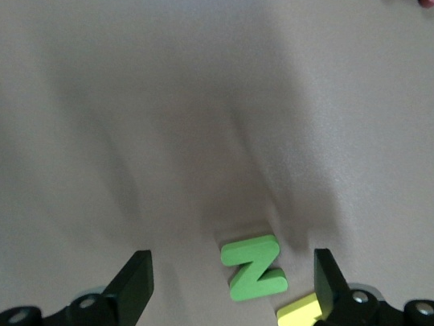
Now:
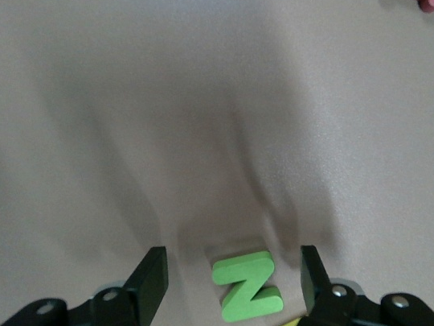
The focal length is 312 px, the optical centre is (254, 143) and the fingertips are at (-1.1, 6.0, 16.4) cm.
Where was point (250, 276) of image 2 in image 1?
[256, 258]
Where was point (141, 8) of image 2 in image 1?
[154, 4]
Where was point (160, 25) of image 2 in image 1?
[171, 20]
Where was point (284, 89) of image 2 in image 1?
[289, 82]
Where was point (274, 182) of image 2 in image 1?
[279, 169]
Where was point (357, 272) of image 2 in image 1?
[358, 255]
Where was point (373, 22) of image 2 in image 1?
[374, 17]
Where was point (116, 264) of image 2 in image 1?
[123, 250]
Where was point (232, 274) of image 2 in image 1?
[240, 256]
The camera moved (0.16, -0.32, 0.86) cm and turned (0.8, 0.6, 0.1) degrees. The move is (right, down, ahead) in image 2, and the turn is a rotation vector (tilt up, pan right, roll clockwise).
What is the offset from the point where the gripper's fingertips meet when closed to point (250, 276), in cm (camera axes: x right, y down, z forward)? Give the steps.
In image 1: (256, 258)
Lens distortion: small
Corrected for the turn = (256, 258) rotated by (-0.8, -0.6, -0.1) degrees = (253, 263)
Parallax in y = 263 - 276 = -13 px
Pixels from centre = 263 - 143 = 120 px
Depth = (focal length * move down - pixels from centre * move ahead) / parallax = (312 * (-0.32) - 120 * 0.86) / (-13) = (-99.84 - 103.2) / (-13) = -203.04 / (-13) = 15.6 cm
Right of the camera = (x - centre x) * depth / focal length = (250 - 254) * 15.6 / 312 = -0.2 cm
Down from the camera = (y - centre y) * depth / focal length = (276 - 143) * 15.6 / 312 = 6.6 cm
From the fingertips = (right, down, depth) - fingertips = (-0.2, 6.6, 15.6) - (-1.1, 6.0, 16.4) = (0.9, 0.6, -0.8) cm
Between the fingers? yes
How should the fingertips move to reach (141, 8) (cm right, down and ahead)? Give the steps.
In image 1: (154, 4)
Lens distortion: small
Corrected for the turn = (154, 4) rotated by (-0.8, -0.6, -0.1) degrees = (151, 9)
Parallax in x = 151 - 141 = 10 px
Pixels from centre = 151 - 254 = -103 px
Depth = (focal length * move right - pixels from centre * move ahead) / parallax = (312 * 0.16 - (-103) * 0.86) / 10 = (49.92 - (-88.58)) / 10 = 138.5 / 10 = 13.8 cm
Right of the camera = (x - centre x) * depth / focal length = (141 - 254) * 13.8 / 312 = -5.0 cm
Down from the camera = (y - centre y) * depth / focal length = (8 - 143) * 13.8 / 312 = -6.0 cm
From the fingertips = (right, down, depth) - fingertips = (-5.0, -6.0, 13.8) - (-1.1, 6.0, 16.4) = (-3.9, -12.0, -2.6) cm
Between the fingers? no
